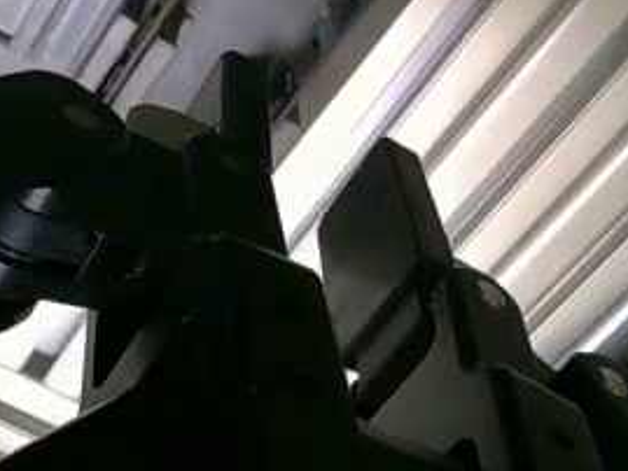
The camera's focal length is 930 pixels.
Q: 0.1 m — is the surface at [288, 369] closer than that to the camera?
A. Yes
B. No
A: A
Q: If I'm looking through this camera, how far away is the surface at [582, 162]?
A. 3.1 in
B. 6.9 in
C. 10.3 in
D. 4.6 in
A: C
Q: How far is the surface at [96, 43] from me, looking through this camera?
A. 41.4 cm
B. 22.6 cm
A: B
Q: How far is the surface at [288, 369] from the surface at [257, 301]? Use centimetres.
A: 0.9 cm
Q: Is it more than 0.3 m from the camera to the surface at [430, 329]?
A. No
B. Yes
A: A
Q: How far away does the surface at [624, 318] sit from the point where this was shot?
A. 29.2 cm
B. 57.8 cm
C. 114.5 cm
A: A
